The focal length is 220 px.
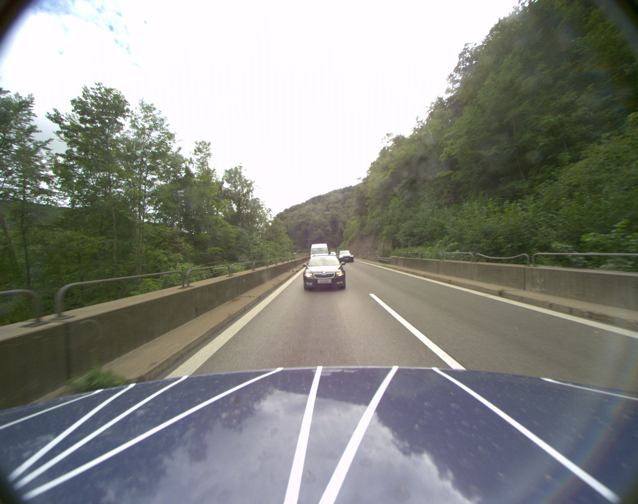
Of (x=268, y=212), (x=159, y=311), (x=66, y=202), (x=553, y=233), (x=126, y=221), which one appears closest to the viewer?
(x=159, y=311)

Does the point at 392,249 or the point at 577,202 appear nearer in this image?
the point at 577,202

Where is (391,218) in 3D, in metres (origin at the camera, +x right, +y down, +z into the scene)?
(8.73, -4.35, 27.36)

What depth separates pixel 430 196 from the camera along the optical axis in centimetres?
2447

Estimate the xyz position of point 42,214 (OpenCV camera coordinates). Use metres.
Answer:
(-27.39, -3.94, 22.12)

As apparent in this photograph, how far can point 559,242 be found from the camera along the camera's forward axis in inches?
339

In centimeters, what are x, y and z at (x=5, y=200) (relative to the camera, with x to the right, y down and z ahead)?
(-2838, -489, 2018)

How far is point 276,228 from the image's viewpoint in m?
60.1

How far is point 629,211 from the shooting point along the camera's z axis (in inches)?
320

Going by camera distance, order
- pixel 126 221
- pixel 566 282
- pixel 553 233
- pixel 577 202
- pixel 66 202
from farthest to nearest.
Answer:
1. pixel 66 202
2. pixel 126 221
3. pixel 577 202
4. pixel 553 233
5. pixel 566 282

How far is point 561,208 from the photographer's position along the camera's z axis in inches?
405

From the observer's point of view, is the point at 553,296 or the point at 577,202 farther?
the point at 577,202

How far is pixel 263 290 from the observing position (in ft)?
31.5

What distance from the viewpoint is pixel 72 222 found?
23309mm

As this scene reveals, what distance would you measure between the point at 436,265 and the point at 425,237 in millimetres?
10314

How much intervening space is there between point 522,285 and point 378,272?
368 inches

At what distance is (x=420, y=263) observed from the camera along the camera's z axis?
13872 mm

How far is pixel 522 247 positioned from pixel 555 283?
5363 millimetres

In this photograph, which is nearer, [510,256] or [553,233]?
[553,233]

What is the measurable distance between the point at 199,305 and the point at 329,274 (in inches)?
235

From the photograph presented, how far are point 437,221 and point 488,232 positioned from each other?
24.0 feet

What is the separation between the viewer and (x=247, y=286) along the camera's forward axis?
8.68 m

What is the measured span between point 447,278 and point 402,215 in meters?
16.4
